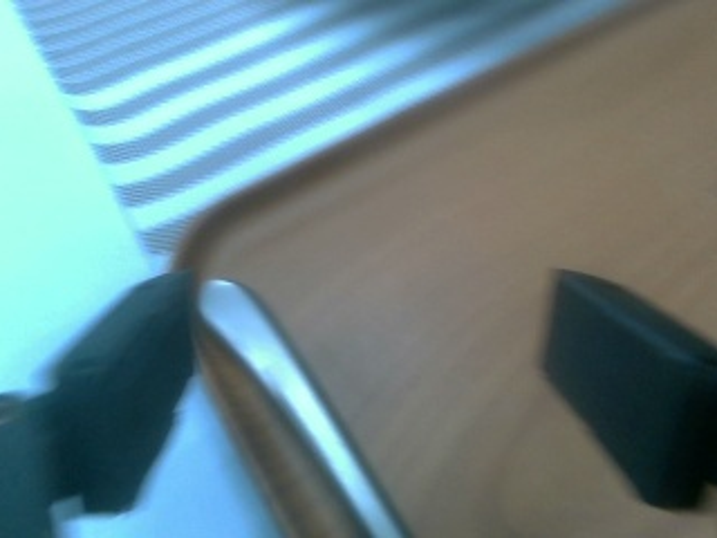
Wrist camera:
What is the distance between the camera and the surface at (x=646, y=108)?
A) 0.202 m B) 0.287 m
A

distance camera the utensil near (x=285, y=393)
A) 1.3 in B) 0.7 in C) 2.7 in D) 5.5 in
D

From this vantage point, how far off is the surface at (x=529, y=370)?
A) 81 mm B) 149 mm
B

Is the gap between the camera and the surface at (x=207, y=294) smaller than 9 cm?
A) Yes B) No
B

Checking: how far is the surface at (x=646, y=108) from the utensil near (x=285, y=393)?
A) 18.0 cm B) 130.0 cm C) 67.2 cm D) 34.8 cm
A

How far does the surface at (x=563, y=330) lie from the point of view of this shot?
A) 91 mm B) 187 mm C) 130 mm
A

